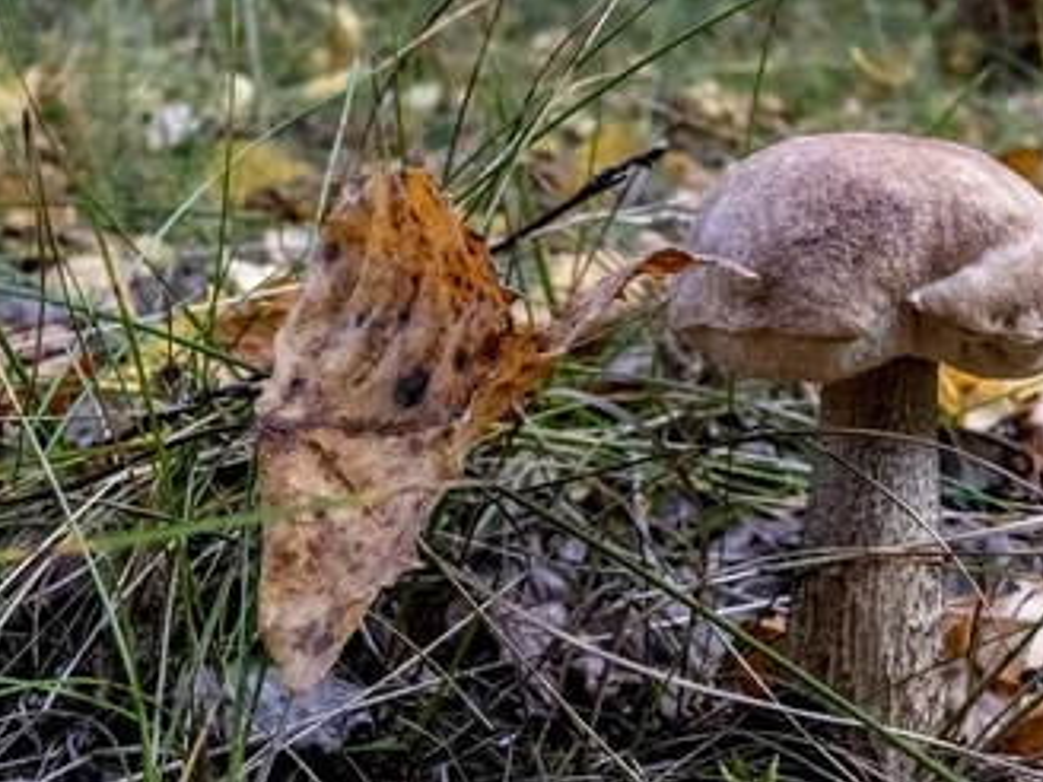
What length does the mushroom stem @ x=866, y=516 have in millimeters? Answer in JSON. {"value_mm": 64}
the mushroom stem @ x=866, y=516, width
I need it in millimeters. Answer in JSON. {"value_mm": 24}
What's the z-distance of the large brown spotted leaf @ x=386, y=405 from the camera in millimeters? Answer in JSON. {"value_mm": 333}
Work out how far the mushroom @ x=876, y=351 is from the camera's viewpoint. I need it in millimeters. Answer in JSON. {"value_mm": 343}
